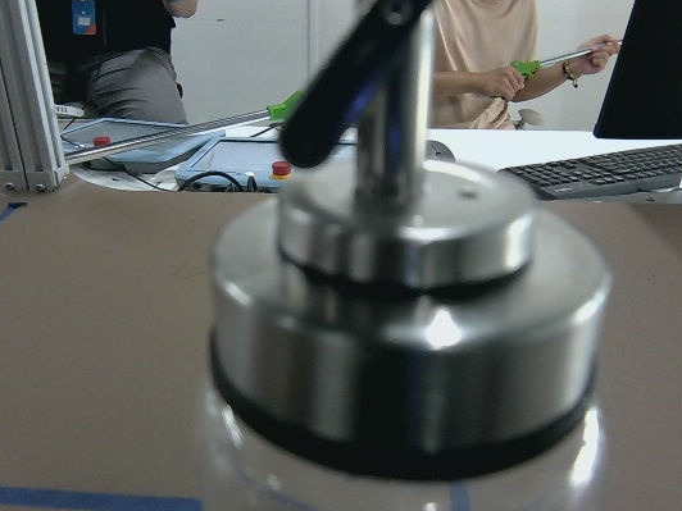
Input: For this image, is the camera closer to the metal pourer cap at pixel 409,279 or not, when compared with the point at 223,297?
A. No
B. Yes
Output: B
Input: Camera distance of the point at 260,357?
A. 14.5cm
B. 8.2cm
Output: A
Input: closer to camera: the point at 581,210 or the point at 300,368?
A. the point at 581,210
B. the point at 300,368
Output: B
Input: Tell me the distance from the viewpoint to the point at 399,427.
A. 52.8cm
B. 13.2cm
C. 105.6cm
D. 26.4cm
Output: B
